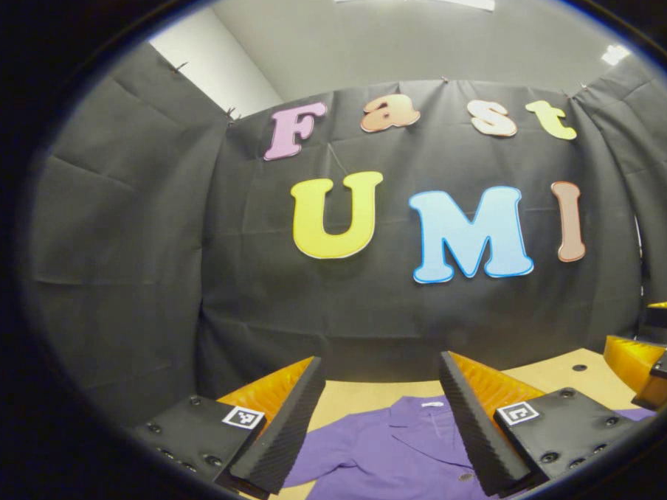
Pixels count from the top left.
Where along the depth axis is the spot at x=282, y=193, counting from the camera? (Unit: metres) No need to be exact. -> About 0.73 m from the camera.
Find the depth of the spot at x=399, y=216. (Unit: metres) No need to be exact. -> Depth: 0.62 m.
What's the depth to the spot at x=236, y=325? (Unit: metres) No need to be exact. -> It's roughly 0.73 m from the lens.
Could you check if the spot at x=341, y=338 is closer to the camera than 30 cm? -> no
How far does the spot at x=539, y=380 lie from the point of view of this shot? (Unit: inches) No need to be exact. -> It's 13 in away.
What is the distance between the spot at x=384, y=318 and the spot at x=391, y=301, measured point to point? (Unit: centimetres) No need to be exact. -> roughly 6 cm
